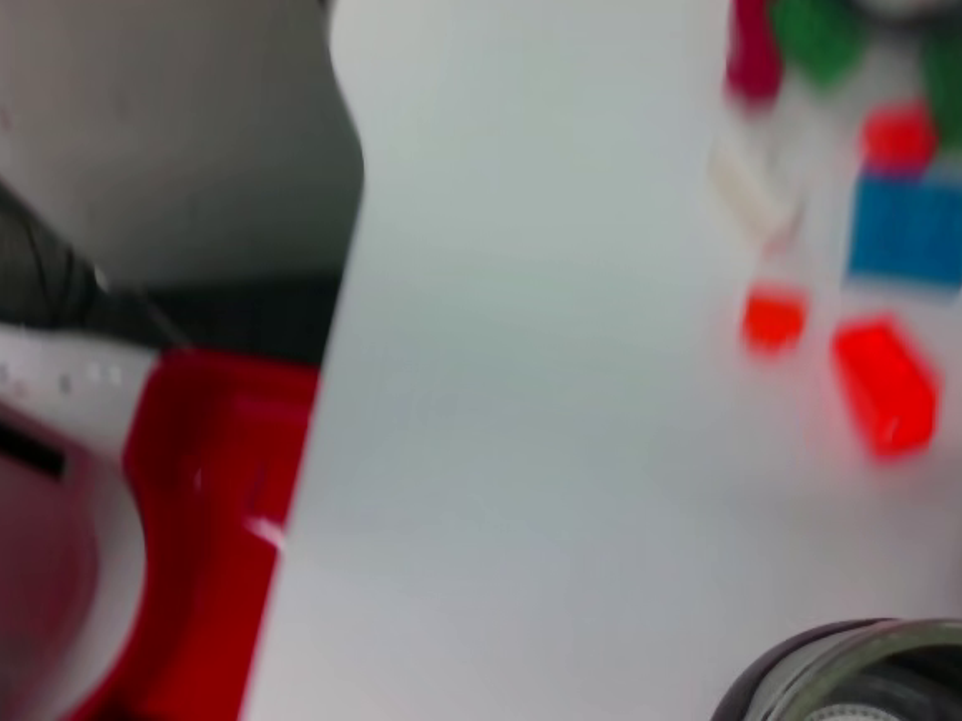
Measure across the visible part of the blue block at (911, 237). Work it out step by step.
Physical span ~ 3.0 cm
Opposite edges: (907, 278), (918, 178)
Span in pixels = sqrt((918 - 907)**2 + (278 - 178)**2) = 101 px
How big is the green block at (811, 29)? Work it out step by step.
Physical span ~ 3.1 cm
Opposite edges: (776, 0), (854, 65)
Span in pixels = sqrt((854 - 776)**2 + (65 - 0)**2) = 102 px
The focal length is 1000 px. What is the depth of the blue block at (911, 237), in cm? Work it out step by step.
Depth = focal length * physical span / span in pixels = 1000 * 3.0 / 101 = 29.7 cm
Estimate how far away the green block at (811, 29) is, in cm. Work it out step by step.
Depth = focal length * physical span / span in pixels = 1000 * 3.1 / 102 = 30.4 cm
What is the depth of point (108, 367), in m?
0.844
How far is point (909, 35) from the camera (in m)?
0.299
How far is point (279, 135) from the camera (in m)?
0.819
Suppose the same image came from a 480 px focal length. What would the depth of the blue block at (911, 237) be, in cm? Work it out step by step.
Depth = focal length * physical span / span in pixels = 480 * 3.0 / 101 = 14.3 cm
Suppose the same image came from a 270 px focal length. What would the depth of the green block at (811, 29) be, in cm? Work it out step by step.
Depth = focal length * physical span / span in pixels = 270 * 3.1 / 102 = 8.2 cm
